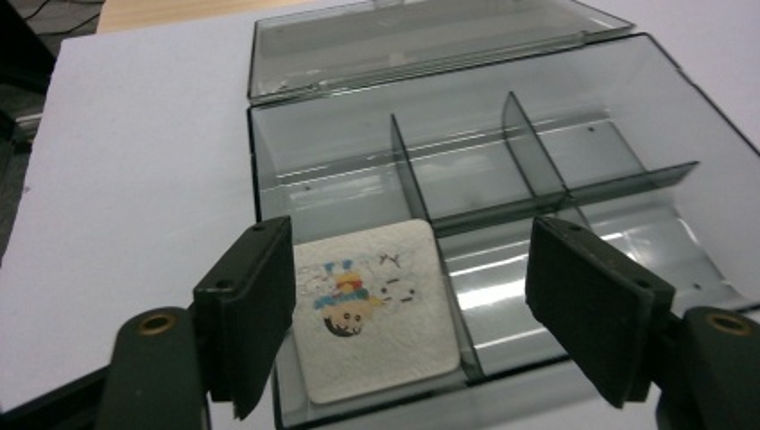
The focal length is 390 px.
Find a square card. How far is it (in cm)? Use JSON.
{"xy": [377, 314], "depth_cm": 14.5}
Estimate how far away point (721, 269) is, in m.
0.16
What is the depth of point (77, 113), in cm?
22.3
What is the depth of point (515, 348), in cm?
15.4
